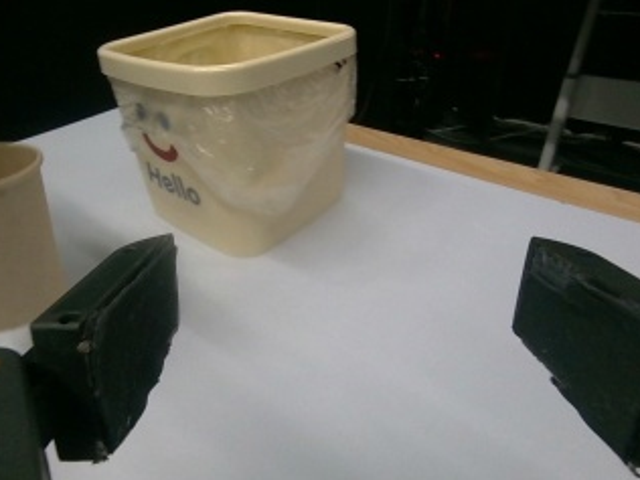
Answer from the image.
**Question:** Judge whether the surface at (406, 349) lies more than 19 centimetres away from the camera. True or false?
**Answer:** true

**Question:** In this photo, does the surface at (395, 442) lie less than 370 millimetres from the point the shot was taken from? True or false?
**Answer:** true

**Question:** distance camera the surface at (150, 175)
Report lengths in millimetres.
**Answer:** 368 millimetres

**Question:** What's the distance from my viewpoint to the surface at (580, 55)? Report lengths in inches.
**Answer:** 60.0 inches

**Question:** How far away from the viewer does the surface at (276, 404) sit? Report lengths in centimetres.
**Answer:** 24.4 centimetres

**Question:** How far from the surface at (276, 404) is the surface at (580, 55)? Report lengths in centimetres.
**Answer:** 172.5 centimetres

